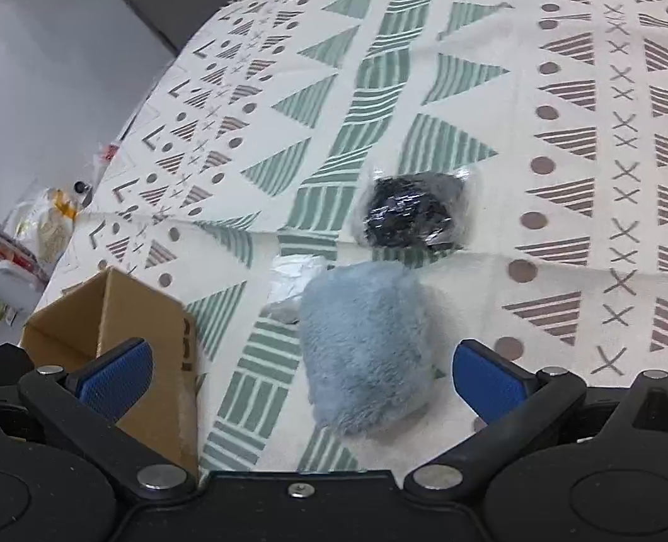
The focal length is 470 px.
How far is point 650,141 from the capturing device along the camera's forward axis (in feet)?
0.868

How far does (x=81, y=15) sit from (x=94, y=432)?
67.68 inches

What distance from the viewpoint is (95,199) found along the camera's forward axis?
58.9 centimetres

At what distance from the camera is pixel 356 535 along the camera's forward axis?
50 millimetres

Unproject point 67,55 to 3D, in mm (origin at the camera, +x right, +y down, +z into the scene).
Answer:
(-891, -714, 1275)

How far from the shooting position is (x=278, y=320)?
0.339 m

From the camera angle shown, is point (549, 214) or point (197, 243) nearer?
point (549, 214)

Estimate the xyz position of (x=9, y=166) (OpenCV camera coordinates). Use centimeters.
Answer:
(-101.3, -30.9, 119.3)

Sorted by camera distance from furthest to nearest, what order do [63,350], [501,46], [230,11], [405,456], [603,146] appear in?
[230,11]
[63,350]
[501,46]
[603,146]
[405,456]

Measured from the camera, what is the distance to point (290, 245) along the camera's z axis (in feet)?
1.203

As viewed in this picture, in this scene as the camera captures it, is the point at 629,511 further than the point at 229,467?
No

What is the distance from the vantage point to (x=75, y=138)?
4.504ft

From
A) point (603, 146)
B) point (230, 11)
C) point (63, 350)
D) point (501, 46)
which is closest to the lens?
point (603, 146)

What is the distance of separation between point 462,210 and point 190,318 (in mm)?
242

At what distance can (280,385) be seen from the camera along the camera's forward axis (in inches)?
12.66

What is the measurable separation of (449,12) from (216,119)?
11.53 inches

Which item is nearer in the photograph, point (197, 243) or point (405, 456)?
point (405, 456)

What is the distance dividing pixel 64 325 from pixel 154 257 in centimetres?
11.9

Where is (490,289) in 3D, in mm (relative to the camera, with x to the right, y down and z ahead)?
(94, 12, 274)

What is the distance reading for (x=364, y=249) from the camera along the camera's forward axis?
330 mm

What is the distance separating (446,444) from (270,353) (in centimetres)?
14.5

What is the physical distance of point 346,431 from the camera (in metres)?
0.227

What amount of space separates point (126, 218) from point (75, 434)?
0.485 meters
